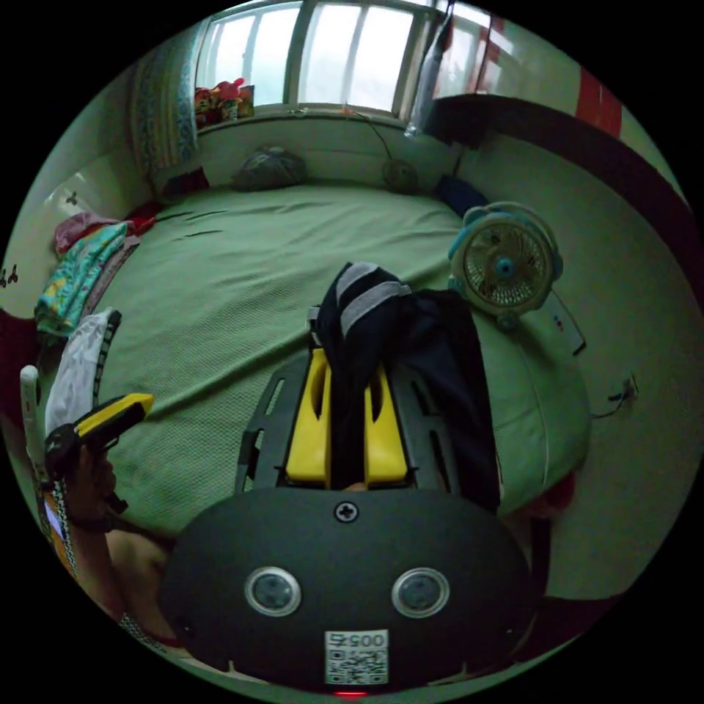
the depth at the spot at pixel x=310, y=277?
0.465 m
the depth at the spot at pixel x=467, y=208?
0.850 m
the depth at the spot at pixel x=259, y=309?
0.413 m
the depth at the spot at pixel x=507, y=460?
0.309 m
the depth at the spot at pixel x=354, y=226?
0.653 m
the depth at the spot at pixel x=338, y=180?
0.979 m
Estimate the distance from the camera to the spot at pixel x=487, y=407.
0.265 m
